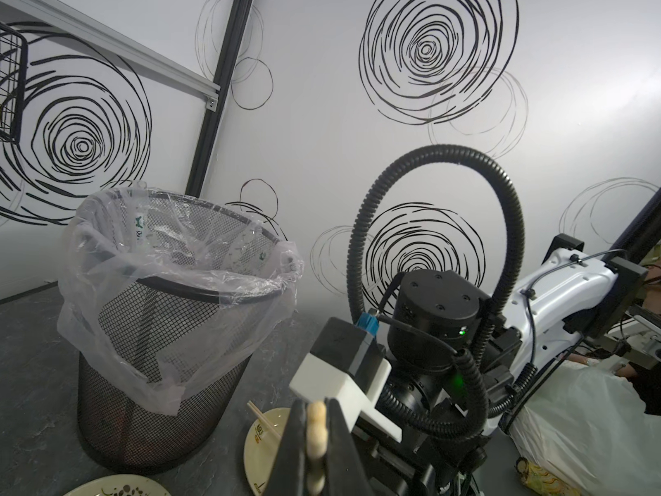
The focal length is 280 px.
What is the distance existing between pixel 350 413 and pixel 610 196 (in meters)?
0.806

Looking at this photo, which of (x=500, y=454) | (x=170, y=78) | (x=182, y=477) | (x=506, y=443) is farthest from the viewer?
(x=506, y=443)

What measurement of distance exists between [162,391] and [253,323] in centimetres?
9.8

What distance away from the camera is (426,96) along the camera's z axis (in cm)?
66.0

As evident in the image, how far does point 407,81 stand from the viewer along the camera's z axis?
0.660 m

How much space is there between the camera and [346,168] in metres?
0.724

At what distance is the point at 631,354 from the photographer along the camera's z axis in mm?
708

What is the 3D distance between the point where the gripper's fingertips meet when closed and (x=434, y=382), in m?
0.177

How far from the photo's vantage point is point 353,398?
0.450 ft

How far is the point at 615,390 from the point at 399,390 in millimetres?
717

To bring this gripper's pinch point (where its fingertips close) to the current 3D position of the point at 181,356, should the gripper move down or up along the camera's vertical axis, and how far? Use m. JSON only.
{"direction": "down", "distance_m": 0.042}

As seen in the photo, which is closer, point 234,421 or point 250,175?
point 234,421

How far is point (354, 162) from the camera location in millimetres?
717

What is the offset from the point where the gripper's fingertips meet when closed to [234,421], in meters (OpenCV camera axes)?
(-0.149, 0.208, 0.337)

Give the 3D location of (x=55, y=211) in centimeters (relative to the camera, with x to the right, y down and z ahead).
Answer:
(-50.3, -6.3, 47.6)

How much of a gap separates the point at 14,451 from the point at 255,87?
76.4 centimetres

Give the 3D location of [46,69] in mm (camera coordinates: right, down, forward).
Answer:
(-420, -247, 386)

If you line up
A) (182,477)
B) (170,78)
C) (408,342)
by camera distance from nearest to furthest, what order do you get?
(408,342) → (182,477) → (170,78)

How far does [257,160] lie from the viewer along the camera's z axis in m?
0.761

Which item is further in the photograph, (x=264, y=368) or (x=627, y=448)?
(x=627, y=448)

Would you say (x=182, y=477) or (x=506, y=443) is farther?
(x=506, y=443)

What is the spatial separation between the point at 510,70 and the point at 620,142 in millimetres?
268

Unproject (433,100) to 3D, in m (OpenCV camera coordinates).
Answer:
(0.235, -0.319, 0.660)

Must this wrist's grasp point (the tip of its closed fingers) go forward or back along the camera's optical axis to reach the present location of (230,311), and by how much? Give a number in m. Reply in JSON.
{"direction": "forward", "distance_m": 0.148}

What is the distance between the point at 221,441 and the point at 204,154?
2.162 feet

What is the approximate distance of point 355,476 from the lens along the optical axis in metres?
0.061

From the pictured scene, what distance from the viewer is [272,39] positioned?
69.0 centimetres
